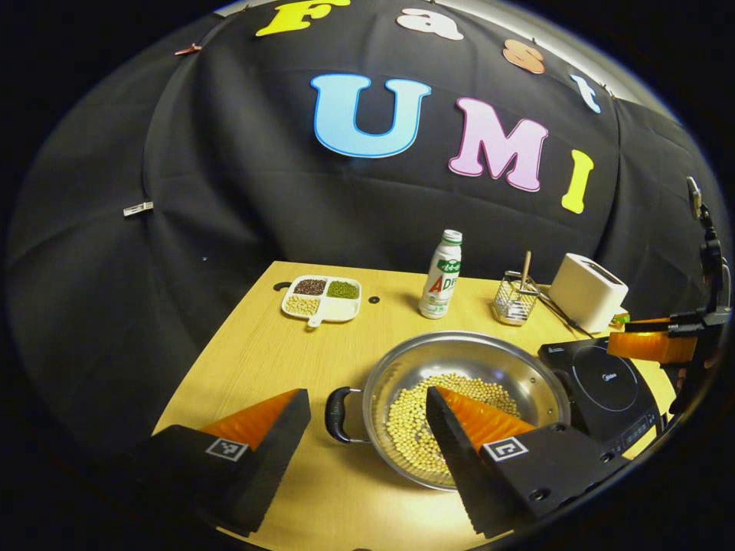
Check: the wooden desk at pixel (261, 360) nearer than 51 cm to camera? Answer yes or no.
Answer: yes
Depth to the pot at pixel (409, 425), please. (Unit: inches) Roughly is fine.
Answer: Roughly 10 in.
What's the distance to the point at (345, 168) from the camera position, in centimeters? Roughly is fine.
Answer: Somewhere near 60 cm.
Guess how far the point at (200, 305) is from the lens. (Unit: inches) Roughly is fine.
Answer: Its depth is about 26 in.
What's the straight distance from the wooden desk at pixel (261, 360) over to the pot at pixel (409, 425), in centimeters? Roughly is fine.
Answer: About 25 cm apart.
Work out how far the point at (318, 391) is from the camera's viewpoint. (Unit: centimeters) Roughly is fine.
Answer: It's about 31 cm away.
